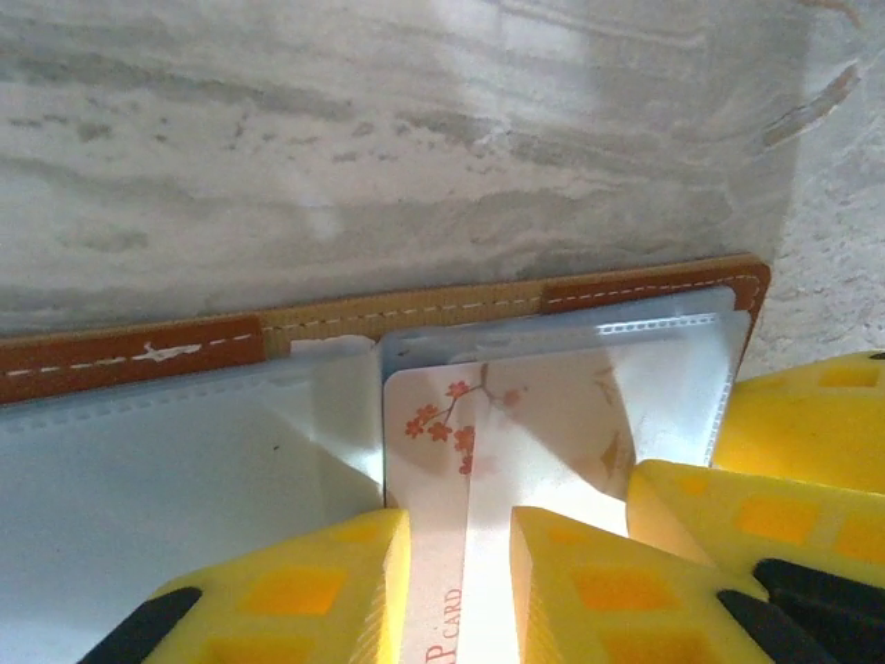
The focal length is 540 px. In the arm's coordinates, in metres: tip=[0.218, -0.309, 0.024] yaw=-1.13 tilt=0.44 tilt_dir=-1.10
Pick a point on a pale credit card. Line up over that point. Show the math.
Pale credit card: pixel (539, 430)
Going straight down, the gripper lands at: (456, 535)
Gap right in the image ≈ 0.015 m
Gap up in the image ≈ 0.017 m
Image right, in the arm's axes = (cos(yaw), sin(yaw)) = (cos(-1.13), sin(-1.13)) = (0.427, -0.904)
Image up, in the arm's axes = (-sin(yaw), cos(yaw)) = (0.904, 0.427)
Move = gap right × image right + gap up × image up = 0.015 × (0.427, -0.904) + 0.017 × (0.904, 0.427) = (0.022, -0.006) m
New position = tip + move = (0.218, -0.309) + (0.022, -0.006) = (0.240, -0.315) m
Length of the move = √(0.022² + (-0.006)²) = 0.023 m
Lined up to begin with (within 0.02 m)? 0.023 ≥ 0.02, so no
